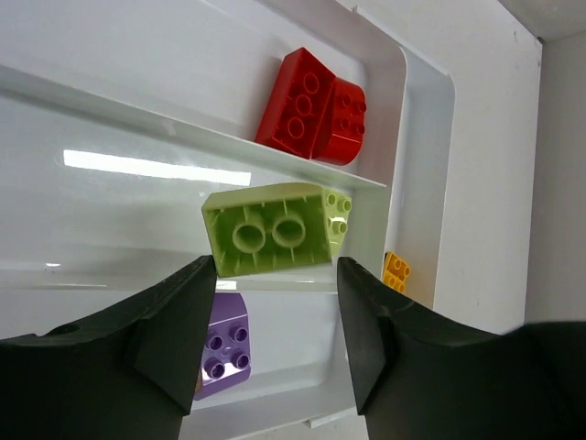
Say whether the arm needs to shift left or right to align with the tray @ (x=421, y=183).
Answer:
To center on the tray @ (x=421, y=183), the arm must translate right.
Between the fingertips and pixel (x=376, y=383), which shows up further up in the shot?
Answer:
The fingertips are further up in the shot.
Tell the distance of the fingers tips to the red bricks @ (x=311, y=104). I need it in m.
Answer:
Distance from the claw tips to the red bricks @ (x=311, y=104) is estimated at 0.120 metres.
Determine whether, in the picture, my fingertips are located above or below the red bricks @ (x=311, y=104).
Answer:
The fingertips appear below the red bricks @ (x=311, y=104) in the picture.
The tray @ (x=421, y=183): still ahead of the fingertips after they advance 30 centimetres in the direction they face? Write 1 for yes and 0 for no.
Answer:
0
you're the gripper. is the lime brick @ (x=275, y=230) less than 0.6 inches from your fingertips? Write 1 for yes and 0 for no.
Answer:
0
